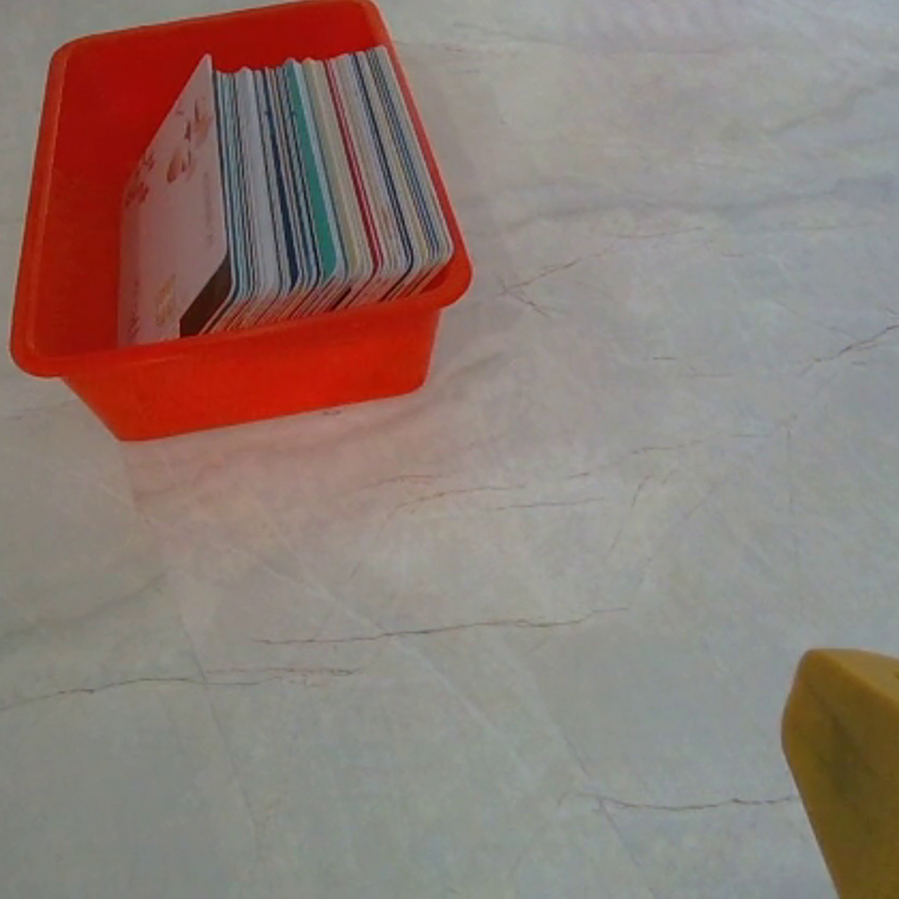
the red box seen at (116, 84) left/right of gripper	Left
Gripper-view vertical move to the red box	Up
